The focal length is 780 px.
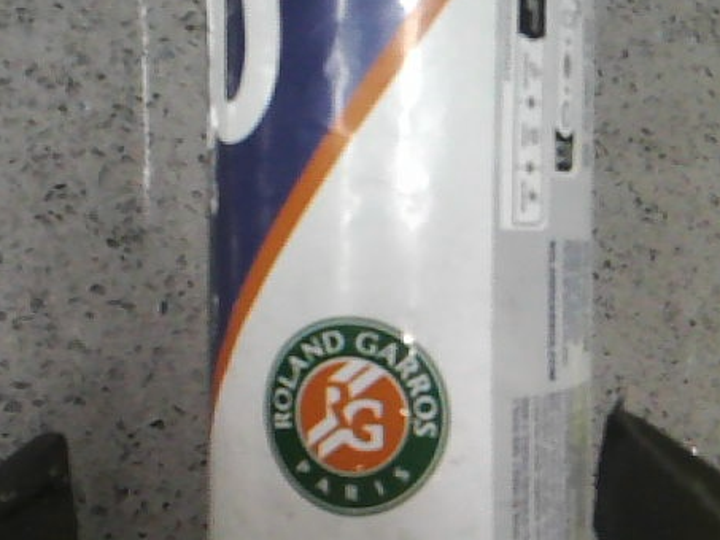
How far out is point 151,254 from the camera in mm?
169

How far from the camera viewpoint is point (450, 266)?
0.085m

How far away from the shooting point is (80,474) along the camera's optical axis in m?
0.164

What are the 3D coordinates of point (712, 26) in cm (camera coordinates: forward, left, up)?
(23.9, -10.4, 7.2)

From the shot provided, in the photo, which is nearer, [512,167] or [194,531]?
[512,167]

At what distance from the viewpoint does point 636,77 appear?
227 mm

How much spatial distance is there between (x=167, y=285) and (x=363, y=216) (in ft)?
0.321

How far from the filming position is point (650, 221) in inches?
9.08

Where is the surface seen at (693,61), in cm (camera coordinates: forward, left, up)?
(23.6, -9.7, 6.1)

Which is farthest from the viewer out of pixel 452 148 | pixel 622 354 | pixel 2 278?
pixel 622 354

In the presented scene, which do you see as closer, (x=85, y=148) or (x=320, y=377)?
(x=320, y=377)

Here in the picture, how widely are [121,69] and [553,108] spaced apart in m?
0.108

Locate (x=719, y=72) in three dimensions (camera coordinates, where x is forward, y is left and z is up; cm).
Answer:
(24.0, -10.7, 5.9)

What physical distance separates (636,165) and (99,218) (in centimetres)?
14.9

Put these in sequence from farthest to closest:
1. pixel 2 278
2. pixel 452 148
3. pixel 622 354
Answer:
pixel 622 354 > pixel 2 278 > pixel 452 148

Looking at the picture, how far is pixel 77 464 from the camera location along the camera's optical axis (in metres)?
0.164

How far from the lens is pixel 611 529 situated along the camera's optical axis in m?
0.113

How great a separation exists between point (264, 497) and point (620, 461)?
0.050 m

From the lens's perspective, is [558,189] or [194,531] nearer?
[558,189]

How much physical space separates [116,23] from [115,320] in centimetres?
6.3

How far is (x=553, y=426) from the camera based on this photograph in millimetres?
94

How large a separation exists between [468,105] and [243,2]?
0.089ft

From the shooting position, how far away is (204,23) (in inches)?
6.82
